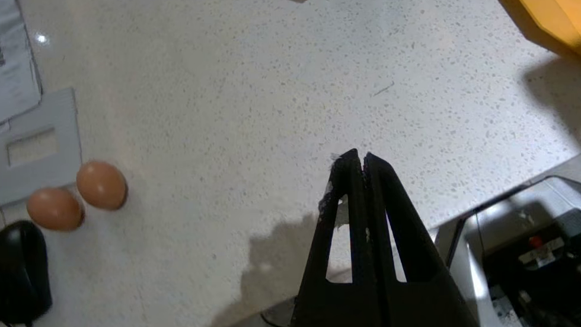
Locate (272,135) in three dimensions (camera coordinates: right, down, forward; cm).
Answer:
(-1.8, -3.1, 43.1)

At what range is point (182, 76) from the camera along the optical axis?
48.4 centimetres

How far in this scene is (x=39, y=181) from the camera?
1.673 ft

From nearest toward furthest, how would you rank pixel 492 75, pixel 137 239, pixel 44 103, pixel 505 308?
1. pixel 492 75
2. pixel 137 239
3. pixel 44 103
4. pixel 505 308

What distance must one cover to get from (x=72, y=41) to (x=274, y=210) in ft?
1.219

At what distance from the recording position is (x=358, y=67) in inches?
16.55

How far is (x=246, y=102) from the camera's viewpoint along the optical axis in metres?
0.450

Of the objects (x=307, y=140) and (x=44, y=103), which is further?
(x=44, y=103)

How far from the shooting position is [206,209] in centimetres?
43.6

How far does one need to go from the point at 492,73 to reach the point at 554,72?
0.058m

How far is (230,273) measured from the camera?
413 millimetres

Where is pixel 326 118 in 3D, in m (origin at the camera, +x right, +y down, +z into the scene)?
(0.041, -0.048, 0.417)

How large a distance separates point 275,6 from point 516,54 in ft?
0.907

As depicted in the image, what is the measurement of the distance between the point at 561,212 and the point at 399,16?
2.332 ft

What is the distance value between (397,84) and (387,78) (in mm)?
13

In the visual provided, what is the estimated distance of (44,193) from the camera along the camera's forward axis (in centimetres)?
46.1

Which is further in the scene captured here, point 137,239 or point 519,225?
point 519,225

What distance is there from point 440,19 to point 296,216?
0.864ft

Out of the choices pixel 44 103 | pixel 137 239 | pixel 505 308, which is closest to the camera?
pixel 137 239

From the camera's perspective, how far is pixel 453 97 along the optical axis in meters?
0.382

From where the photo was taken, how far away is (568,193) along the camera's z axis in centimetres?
83.3

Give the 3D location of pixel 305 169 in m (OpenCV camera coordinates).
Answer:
(0.018, 0.006, 0.411)
